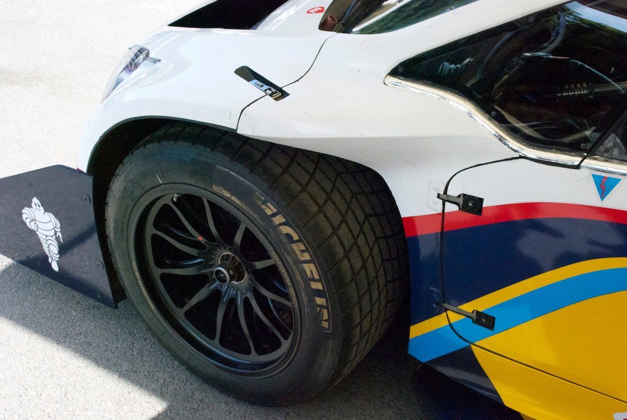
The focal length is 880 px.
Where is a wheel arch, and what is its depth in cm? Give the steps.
Location: (121, 148)
Endpoints: (86, 171), (377, 171)
Apparent size = 377 - 86 = 291 px
Real size ≈ 74.2 cm
Distance = focal length * real size / apparent size = 880 * 74.2 / 291 = 224.4 cm
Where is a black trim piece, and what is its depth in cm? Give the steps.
Location: (261, 83)
Endpoints: (237, 68), (286, 97)
Apparent size = sqrt((286 - 237)^2 + (97 - 68)^2) = 57 px
Real size ≈ 12.2 cm
Distance = focal length * real size / apparent size = 880 * 12.2 / 57 = 188.4 cm
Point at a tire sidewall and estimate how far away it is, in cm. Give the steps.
Location: (277, 234)
Endpoints: (138, 149), (323, 388)
Apparent size = sqrt((323 - 138)^2 + (388 - 149)^2) = 302 px
Real size ≈ 69.3 cm
Distance = focal length * real size / apparent size = 880 * 69.3 / 302 = 201.9 cm
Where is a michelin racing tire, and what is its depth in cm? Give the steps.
Location: (256, 258)
Endpoints: (113, 178), (404, 326)
Apparent size = sqrt((404 - 113)^2 + (326 - 178)^2) = 326 px
Real size ≈ 76.0 cm
Distance = focal length * real size / apparent size = 880 * 76.0 / 326 = 205.2 cm
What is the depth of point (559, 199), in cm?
167.0
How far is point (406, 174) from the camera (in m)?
1.829
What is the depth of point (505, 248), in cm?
177.3
